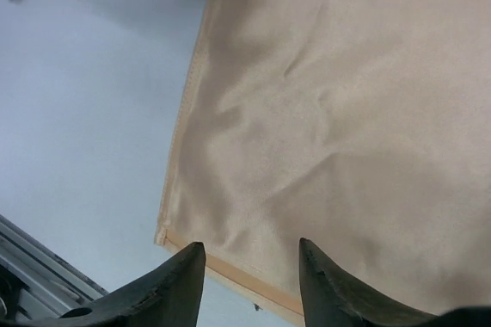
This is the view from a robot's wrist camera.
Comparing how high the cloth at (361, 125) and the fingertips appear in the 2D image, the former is higher.
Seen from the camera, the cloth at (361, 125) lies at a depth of 19.2 cm.
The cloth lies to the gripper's right.
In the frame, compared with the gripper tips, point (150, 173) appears higher.
